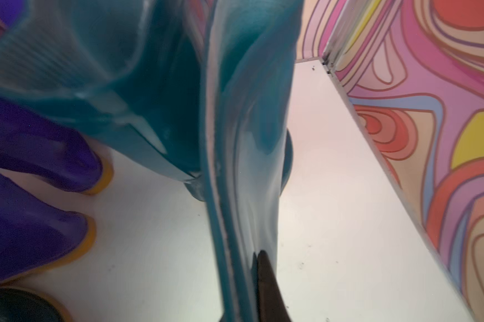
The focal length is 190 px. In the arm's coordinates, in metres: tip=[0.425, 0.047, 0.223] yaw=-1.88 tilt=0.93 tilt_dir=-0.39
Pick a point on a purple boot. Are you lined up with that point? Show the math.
Purple boot: pixel (47, 236)
Where the gripper would land if lowered straight down: (243, 258)
Offset right in the picture ≈ -0.224 m
Offset up in the picture ≈ 0.019 m
Picture right, in the arm's axes = (cos(yaw), sin(yaw)) = (cos(-1.88), sin(-1.88)) = (-0.304, -0.953)
Picture up, in the arm's axes = (-sin(yaw), cos(yaw)) = (0.953, -0.304)
Move = offset right * picture right + offset up * picture up = -0.224 * (-0.304, -0.953) + 0.019 * (0.953, -0.304) = (0.086, 0.208) m
Goal = tip + move = (0.425, 0.047) + (0.086, 0.208) = (0.511, 0.255) m
Distance to move = sqrt(0.086^2 + 0.208^2) = 0.225 m
Lined up (within 0.02 m)? 0.225 >= 0.02, so no
